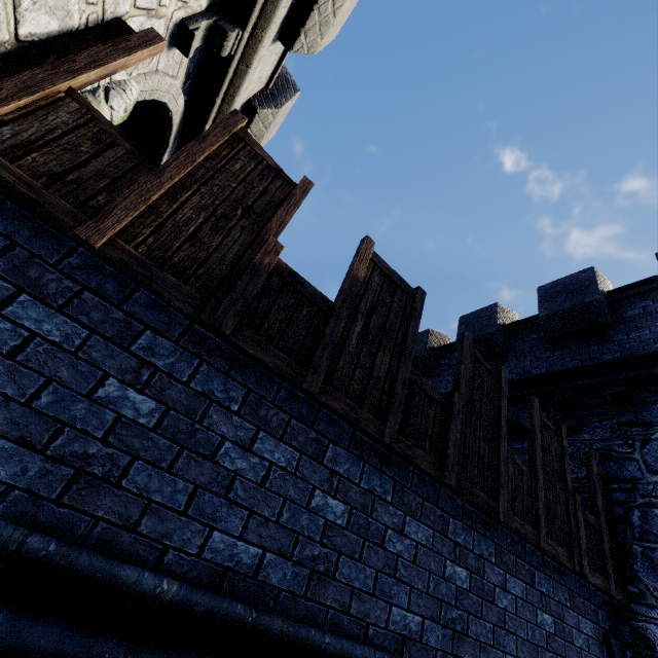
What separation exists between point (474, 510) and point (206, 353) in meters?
3.76

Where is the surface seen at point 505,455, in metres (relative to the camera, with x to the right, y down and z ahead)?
(2.35, 1.69, 4.39)

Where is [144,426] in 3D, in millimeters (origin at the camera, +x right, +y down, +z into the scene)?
(-1283, 675, 2287)

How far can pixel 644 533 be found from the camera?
5609 mm

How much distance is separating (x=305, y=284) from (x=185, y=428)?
1.66 meters

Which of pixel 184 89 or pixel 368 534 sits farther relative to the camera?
pixel 184 89

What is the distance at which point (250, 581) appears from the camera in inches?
93.4

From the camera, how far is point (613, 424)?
22.6 feet

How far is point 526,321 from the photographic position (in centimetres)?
963

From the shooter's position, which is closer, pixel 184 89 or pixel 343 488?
pixel 343 488

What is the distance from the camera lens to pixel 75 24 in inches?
103

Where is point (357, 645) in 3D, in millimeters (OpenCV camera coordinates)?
(227, 2536, 2639)

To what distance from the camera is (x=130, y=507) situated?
82.7 inches

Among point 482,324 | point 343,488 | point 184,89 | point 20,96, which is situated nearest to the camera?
point 20,96

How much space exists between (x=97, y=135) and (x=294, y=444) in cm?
292

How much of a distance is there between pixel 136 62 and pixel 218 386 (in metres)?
3.02

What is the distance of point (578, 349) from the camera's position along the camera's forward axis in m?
7.90

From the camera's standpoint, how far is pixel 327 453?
3.09 meters

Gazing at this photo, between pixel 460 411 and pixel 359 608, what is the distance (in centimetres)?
228

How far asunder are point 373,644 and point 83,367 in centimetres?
319

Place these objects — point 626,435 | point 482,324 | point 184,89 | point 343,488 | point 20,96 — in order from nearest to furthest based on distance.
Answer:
point 20,96 → point 343,488 → point 184,89 → point 626,435 → point 482,324

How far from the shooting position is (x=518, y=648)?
12.4 feet

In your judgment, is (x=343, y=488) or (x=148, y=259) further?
(x=343, y=488)
